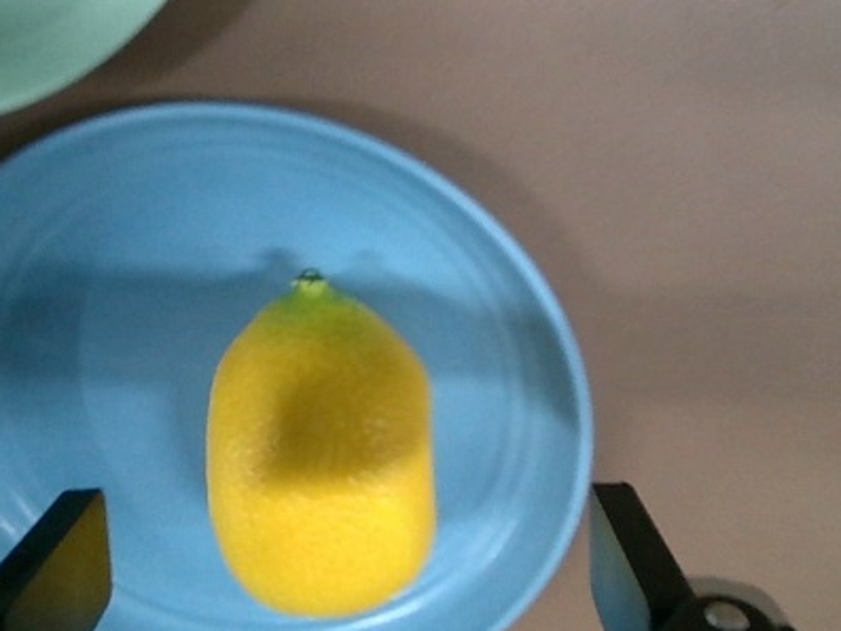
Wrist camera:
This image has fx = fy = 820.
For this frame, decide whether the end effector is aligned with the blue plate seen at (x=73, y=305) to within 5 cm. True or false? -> False
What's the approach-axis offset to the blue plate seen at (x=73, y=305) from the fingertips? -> About 6.8 cm, forward only.
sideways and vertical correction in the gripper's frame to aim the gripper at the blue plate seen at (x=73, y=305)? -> The gripper should go 8.1 cm left and 2.2 cm up.
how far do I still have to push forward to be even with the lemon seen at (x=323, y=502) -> I'd say 1.4 cm.
